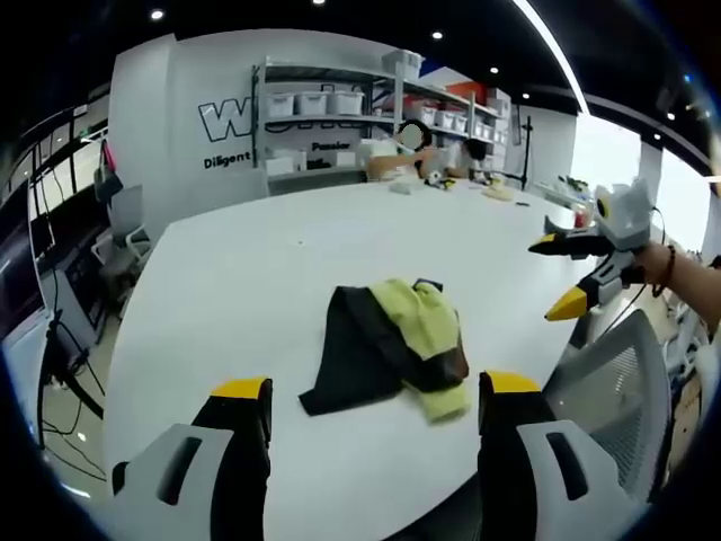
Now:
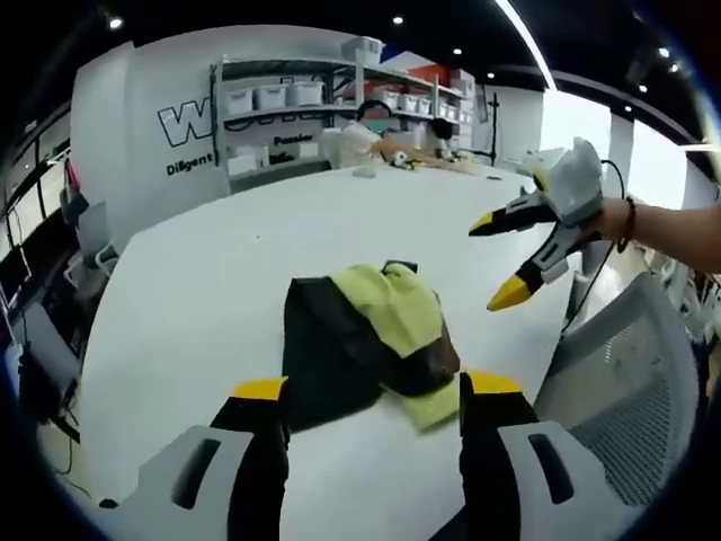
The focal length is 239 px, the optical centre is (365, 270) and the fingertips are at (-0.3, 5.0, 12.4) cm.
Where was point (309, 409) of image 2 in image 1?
[341, 395]
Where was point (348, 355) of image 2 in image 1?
[379, 354]
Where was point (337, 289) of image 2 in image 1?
[374, 299]
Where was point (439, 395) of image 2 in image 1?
[450, 393]
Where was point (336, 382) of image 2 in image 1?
[366, 375]
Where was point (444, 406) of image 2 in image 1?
[452, 402]
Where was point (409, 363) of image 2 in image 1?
[427, 366]
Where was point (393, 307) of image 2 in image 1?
[421, 318]
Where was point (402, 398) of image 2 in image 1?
[419, 393]
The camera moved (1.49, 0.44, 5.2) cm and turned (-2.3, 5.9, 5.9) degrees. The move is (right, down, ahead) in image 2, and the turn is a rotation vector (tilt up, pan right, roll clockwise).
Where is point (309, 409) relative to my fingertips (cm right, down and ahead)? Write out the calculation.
Same point in image 1: (341, 395)
Lens distortion: too large to triangulate
Depth by eye ≈ 18.6 cm
Right of the camera ≈ -5.1 cm
Down from the camera ≈ 12.7 cm
From the fingertips = (right, down, depth) - fingertips = (-5.1, 12.7, 18.6) - (-0.3, 5.0, 12.4) = (-4.8, 7.7, 6.2) cm
Between the fingers? no
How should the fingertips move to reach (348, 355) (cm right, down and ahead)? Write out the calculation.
Same point in image 1: (379, 354)
Lens distortion: too large to triangulate
Depth by eye ≈ 22.6 cm
Right of the camera ≈ -1.7 cm
Down from the camera ≈ 8.5 cm
From the fingertips = (right, down, depth) - fingertips = (-1.7, 8.5, 22.6) - (-0.3, 5.0, 12.4) = (-1.4, 3.5, 10.2) cm
Between the fingers? no
